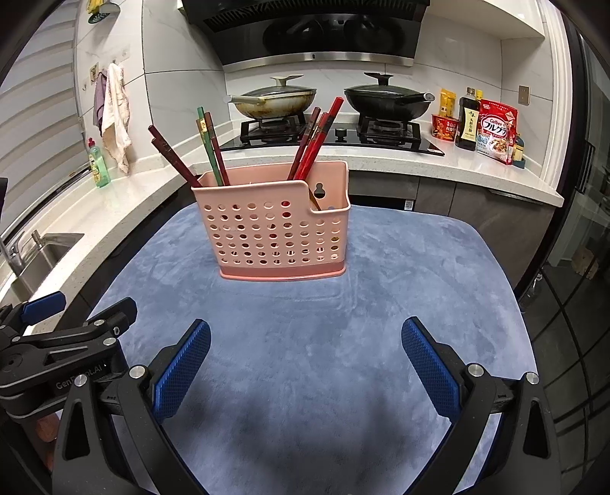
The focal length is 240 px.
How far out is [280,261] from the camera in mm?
314

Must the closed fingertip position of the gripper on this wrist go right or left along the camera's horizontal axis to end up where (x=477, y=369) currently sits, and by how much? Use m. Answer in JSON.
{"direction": "right", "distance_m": 0.063}

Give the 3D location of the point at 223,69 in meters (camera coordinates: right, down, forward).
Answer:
(-0.427, -0.952, 0.870)

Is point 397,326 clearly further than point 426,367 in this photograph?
Yes

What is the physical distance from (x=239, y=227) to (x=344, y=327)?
174 mm

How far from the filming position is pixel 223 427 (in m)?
0.177

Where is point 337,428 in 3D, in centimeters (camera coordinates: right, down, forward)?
(2.9, 16.3, 17.8)

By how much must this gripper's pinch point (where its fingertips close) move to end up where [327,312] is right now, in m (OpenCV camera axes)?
(0.024, 0.034, 0.157)

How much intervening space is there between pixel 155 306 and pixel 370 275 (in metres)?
0.321

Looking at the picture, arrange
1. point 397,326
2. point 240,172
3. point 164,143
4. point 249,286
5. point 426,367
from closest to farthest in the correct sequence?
point 426,367
point 164,143
point 397,326
point 240,172
point 249,286

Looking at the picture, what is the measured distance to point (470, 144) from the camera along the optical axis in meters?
0.709

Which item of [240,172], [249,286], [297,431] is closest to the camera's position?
[297,431]

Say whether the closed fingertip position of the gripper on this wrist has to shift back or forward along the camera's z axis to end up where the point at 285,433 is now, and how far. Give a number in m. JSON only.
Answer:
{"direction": "forward", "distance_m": 0.047}

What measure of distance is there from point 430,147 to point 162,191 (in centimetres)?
82.3

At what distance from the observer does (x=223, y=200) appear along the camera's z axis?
252 millimetres

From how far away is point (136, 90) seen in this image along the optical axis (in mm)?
477

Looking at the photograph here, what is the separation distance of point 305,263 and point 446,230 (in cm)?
30.0

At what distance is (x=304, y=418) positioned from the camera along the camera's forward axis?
0.617 feet

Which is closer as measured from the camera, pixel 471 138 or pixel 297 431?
pixel 297 431

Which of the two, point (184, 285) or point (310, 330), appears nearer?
point (310, 330)

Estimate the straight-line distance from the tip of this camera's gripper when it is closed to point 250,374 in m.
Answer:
0.145

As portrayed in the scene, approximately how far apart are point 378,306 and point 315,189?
6.85 inches

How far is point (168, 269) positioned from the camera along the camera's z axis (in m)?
0.354

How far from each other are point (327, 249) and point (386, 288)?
0.098 metres

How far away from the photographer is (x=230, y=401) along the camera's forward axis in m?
0.199

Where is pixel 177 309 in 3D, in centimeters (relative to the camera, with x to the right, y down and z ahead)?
(-18.1, 7.5, 29.0)

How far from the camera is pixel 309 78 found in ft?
2.930
